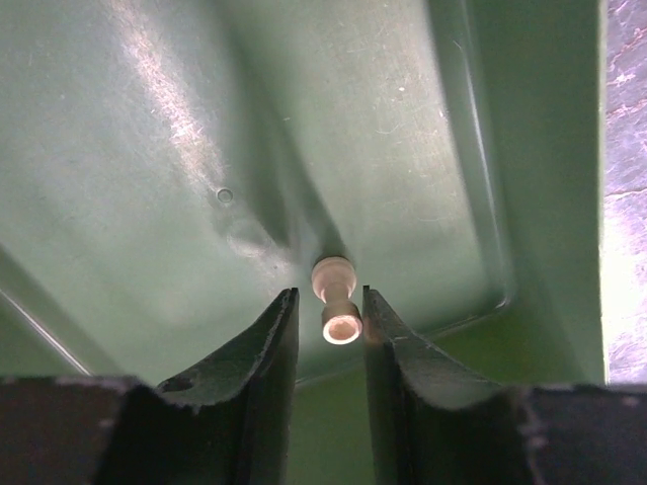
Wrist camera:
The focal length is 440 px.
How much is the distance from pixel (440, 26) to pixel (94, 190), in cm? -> 11.6 centimetres
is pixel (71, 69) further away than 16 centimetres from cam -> no
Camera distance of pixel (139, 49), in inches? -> 4.7 inches
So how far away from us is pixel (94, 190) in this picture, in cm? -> 13.9 centimetres
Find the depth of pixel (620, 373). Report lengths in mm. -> 225 millimetres
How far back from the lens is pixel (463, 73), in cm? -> 13.2 centimetres
